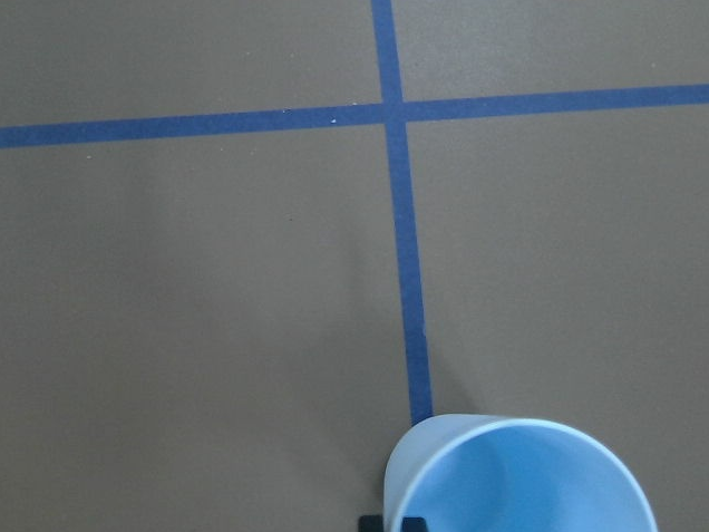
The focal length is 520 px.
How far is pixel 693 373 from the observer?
24.9 cm

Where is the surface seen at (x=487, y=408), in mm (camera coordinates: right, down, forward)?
(62, 67, 242)

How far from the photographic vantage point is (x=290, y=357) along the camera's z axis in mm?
236

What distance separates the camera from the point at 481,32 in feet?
0.856

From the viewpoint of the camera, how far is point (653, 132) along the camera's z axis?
259 mm

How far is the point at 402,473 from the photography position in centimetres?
19.9

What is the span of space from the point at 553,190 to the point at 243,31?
0.561 feet

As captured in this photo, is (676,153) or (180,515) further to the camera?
(676,153)

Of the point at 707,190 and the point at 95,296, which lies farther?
the point at 707,190

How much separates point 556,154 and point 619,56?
6.2 cm

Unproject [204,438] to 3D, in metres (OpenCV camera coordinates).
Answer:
(-0.067, 0.077, 0.231)

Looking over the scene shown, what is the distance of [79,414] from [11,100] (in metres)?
0.151

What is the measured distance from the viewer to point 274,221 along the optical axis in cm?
24.4

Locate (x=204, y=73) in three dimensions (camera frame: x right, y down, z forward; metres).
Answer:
(-0.073, -0.094, 0.251)

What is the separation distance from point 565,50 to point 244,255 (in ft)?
0.624

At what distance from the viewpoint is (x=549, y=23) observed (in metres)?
0.263

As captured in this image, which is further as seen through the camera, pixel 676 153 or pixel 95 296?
pixel 676 153

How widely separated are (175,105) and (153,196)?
1.81 inches

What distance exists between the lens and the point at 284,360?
0.775 ft

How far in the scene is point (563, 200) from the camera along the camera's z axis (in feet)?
0.832

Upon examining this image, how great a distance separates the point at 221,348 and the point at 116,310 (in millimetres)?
51
